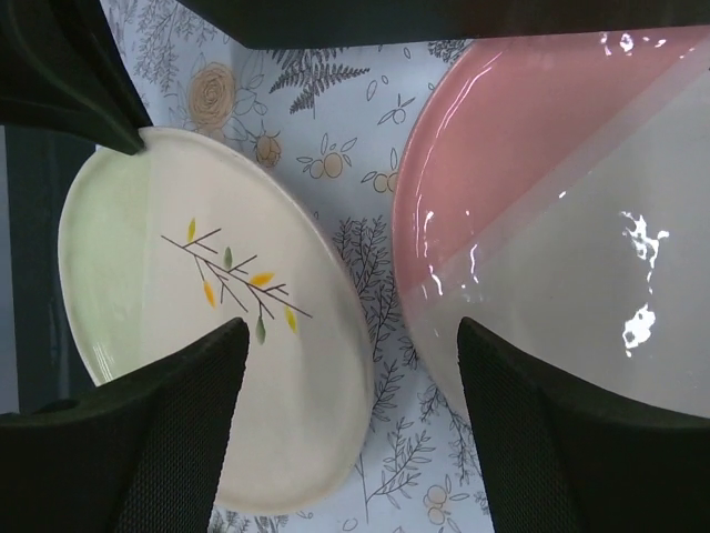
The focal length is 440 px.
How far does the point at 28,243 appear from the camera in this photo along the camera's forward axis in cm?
36.0

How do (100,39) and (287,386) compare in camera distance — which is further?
(287,386)

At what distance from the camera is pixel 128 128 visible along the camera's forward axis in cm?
18.7

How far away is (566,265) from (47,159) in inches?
15.02

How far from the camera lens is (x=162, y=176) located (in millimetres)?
205

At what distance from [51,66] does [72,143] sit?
0.228 meters

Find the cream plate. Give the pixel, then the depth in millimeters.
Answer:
[200, 289], 222 millimeters

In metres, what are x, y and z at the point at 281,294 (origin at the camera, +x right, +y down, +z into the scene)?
(-0.033, 0.010, 0.196)

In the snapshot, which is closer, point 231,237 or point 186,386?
point 186,386

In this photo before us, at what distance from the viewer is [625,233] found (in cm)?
16.2

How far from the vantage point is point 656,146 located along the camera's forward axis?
0.513ft

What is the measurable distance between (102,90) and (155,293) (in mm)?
110

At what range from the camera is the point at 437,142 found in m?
0.191

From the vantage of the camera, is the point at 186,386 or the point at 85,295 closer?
the point at 186,386

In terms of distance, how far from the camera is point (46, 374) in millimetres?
353

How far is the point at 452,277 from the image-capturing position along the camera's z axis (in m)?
0.191

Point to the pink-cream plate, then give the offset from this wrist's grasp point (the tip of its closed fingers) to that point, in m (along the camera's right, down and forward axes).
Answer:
[533, 167], offset (0.073, -0.061, 0.026)

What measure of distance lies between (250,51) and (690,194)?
22.6 centimetres

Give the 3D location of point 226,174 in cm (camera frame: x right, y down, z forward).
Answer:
(-5.5, -4.1, 18.7)
